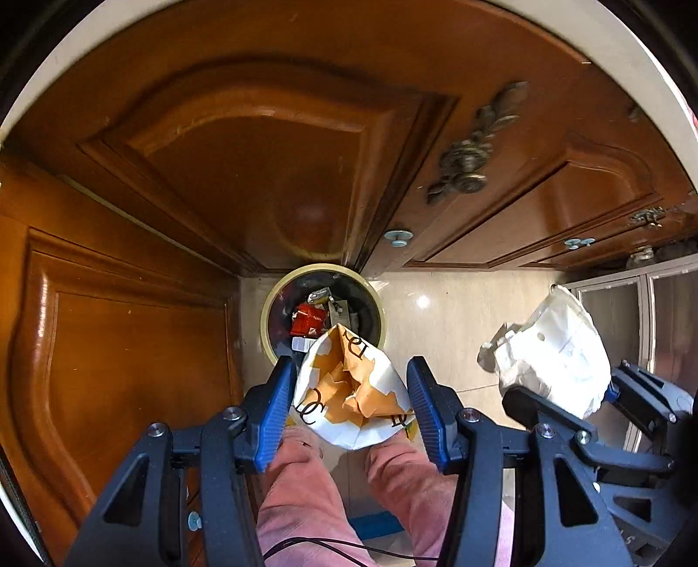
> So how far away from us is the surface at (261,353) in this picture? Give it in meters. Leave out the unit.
0.700
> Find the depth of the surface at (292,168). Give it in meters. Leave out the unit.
0.194
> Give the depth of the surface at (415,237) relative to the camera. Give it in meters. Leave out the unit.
0.344
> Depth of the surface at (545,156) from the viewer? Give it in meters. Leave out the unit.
0.167
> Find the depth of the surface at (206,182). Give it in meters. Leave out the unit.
0.201
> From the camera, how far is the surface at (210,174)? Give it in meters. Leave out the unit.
0.188
